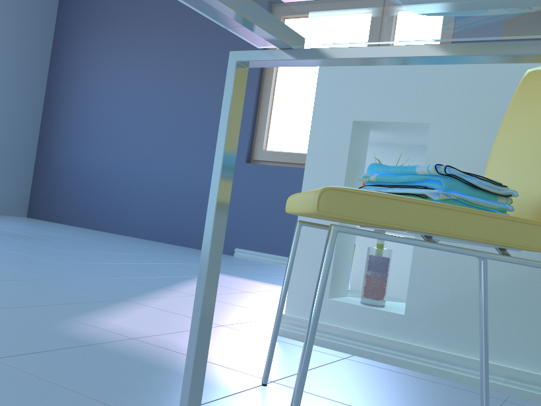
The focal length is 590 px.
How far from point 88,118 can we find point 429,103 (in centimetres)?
449

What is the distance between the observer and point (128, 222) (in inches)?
198

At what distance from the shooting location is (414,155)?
187cm

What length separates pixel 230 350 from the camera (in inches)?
54.9

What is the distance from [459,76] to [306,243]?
597mm

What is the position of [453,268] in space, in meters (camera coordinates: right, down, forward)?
(0.45, 0.16, 1.42)

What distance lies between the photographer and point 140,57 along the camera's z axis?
5.16m

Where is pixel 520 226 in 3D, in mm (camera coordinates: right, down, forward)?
(349, 32, 810)

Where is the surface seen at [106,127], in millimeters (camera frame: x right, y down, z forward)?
(-1472, -681, 5296)

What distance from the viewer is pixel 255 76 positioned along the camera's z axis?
449 cm

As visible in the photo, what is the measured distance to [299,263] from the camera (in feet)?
5.39

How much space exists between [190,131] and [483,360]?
12.7 ft

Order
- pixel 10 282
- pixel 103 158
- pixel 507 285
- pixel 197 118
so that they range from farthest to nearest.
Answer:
1. pixel 103 158
2. pixel 197 118
3. pixel 10 282
4. pixel 507 285

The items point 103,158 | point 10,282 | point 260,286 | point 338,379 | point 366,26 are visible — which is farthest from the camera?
point 103,158

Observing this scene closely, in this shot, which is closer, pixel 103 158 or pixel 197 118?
pixel 197 118

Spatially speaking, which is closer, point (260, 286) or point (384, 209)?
point (384, 209)

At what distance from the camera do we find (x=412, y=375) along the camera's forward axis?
1.39 metres

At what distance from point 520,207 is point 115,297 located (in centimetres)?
133

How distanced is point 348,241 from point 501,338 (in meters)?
0.49

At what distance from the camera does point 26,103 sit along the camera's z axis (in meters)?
5.63

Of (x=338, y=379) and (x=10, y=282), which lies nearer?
(x=338, y=379)

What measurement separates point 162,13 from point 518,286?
4.41 metres

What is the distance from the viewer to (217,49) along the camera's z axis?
471cm
